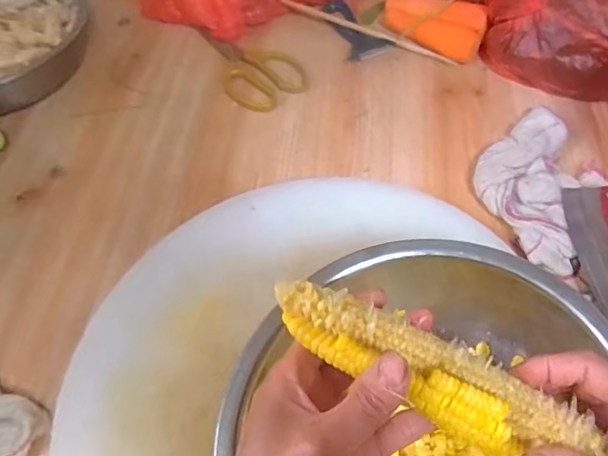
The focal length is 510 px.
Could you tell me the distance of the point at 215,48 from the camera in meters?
0.739

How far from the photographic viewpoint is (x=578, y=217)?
0.489 metres

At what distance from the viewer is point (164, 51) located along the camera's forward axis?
75.6 cm

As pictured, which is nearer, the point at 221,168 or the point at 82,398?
the point at 82,398

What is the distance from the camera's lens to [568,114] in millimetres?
599

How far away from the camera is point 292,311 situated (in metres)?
0.278

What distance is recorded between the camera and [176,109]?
689mm

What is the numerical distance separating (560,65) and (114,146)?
549 millimetres

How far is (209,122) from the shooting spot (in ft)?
2.197

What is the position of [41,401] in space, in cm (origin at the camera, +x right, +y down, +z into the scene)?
(-22.7, 15.3, 48.7)

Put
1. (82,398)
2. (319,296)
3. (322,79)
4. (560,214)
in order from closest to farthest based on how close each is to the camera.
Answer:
(319,296)
(82,398)
(560,214)
(322,79)

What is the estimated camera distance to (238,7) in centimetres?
72.8

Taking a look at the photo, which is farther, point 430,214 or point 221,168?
point 221,168

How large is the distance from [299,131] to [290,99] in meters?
0.060

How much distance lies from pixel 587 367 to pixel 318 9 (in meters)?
0.652

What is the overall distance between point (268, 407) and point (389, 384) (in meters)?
0.067

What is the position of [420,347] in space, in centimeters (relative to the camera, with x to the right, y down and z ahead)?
(6.3, 6.4, 26.6)

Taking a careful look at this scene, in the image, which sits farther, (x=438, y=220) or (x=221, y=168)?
(x=221, y=168)

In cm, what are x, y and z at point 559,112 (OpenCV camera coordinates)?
(32.0, -14.5, 60.4)

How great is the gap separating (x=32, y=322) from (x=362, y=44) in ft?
1.696

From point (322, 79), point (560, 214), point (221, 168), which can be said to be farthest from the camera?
point (322, 79)

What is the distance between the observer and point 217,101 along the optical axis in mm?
688

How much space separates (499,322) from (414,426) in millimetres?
219
